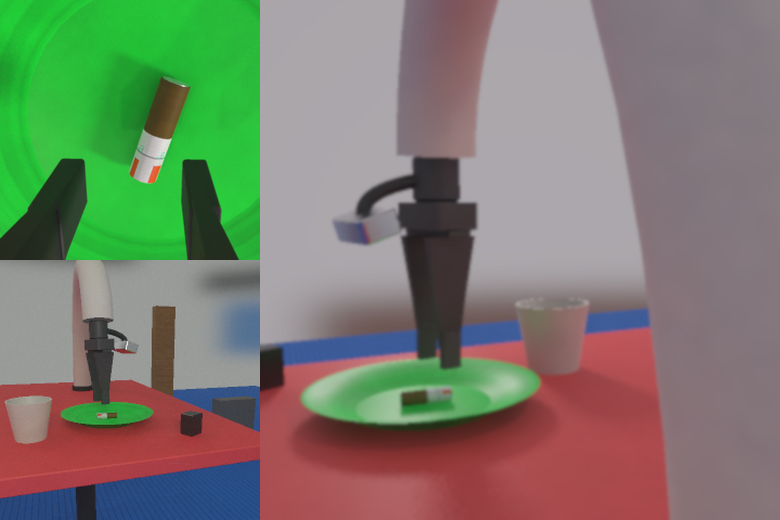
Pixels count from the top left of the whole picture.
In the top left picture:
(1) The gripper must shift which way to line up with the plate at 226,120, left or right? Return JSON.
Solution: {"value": "right"}
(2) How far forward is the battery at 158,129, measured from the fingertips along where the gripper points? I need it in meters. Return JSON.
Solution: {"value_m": 0.027}
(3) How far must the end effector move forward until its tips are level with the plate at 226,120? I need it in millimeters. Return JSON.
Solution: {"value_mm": 42}
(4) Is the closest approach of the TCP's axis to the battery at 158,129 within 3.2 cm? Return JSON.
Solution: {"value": true}
